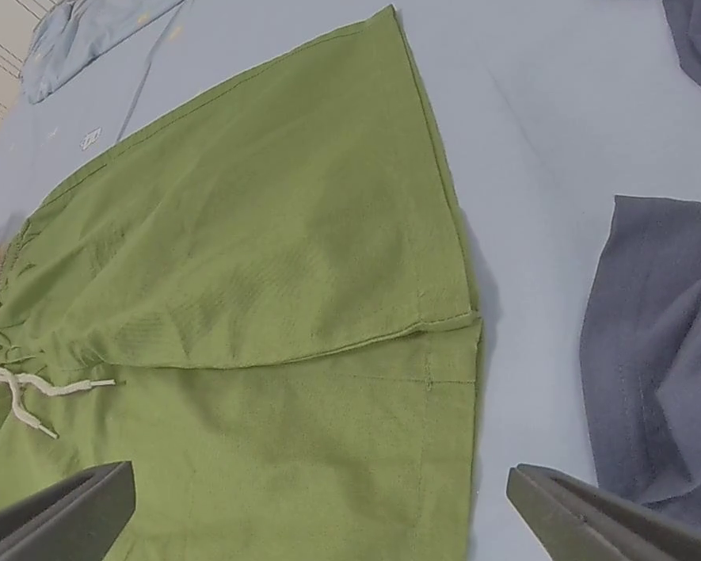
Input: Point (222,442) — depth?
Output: ~19.9 centimeters
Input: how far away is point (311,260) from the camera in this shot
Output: ~19.9 centimeters
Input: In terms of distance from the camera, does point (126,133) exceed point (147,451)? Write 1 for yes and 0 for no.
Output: 1
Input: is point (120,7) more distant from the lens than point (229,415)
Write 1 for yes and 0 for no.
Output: 1
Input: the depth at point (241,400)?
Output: ~20.3 centimeters
